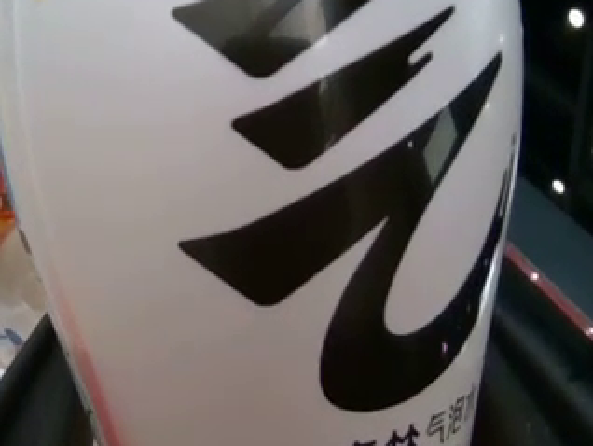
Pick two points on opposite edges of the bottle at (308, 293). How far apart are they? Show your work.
Real size ≈ 5.2 cm
Edges: (49, 293), (493, 293)
Size in pixels = 493 - 49 = 444 px
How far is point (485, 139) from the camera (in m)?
0.063
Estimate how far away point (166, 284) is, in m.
0.063
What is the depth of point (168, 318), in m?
0.065
